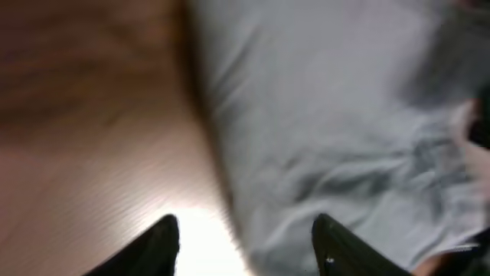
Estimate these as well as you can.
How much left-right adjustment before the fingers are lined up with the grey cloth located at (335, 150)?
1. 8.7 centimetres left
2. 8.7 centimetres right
2
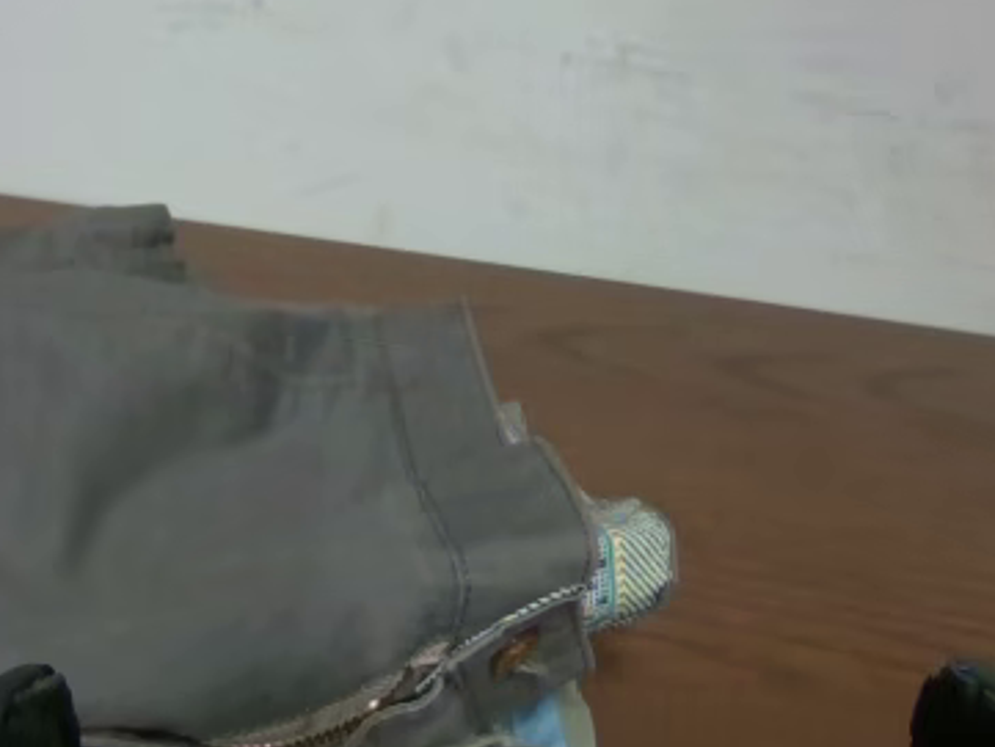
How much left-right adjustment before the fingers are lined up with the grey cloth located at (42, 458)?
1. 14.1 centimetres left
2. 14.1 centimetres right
1
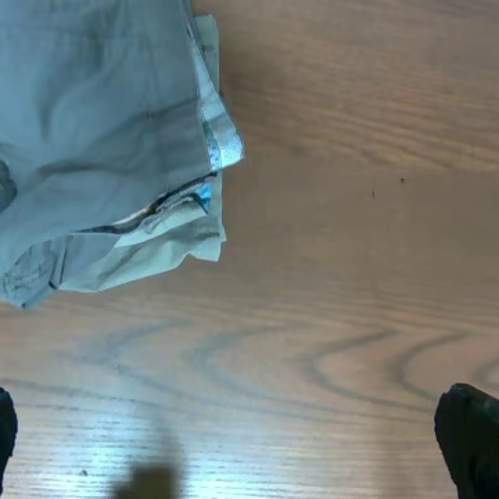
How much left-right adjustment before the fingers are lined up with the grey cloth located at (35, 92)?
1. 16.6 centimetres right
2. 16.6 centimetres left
2
